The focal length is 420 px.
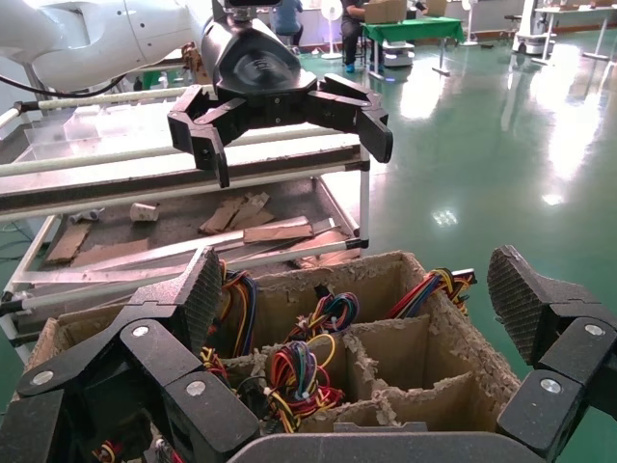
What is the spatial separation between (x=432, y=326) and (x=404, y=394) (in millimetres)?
92

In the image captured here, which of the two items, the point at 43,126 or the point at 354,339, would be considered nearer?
the point at 354,339

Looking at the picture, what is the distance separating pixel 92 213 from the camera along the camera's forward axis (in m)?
1.698

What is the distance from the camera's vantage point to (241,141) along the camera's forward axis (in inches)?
43.84

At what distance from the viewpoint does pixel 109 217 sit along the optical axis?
66.78 inches

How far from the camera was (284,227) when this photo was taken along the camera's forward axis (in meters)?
1.555

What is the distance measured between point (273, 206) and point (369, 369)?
1.342 meters

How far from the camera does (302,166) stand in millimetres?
1153

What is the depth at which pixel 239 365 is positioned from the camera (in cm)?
39.6

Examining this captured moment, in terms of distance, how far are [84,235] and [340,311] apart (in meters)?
1.451

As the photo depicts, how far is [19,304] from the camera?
119.7 cm

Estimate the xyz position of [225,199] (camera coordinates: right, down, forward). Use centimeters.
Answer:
(-34.3, -13.4, 175.9)

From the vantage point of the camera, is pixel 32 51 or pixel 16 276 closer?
pixel 32 51

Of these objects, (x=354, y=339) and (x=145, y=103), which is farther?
(x=145, y=103)

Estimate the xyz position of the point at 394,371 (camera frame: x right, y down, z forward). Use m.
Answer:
(0.096, 0.156, 0.461)

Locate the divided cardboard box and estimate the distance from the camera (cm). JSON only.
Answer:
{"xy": [482, 357], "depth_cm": 36.5}

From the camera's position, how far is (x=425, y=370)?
1.530 feet

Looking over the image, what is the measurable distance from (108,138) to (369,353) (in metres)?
1.166
